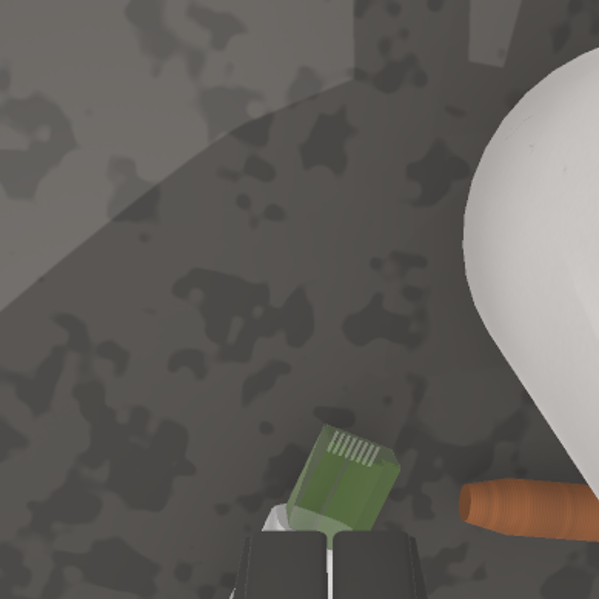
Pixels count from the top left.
lateral correction for the plug at [538, 510]: Right.
gripper advance to level with pixel [37, 130]: 42mm.
pixel [310, 379] vert. offset from the tool axis, wrist cam: Up by 4mm.
pixel [37, 130] offset left or right of the gripper: Left by 40mm.
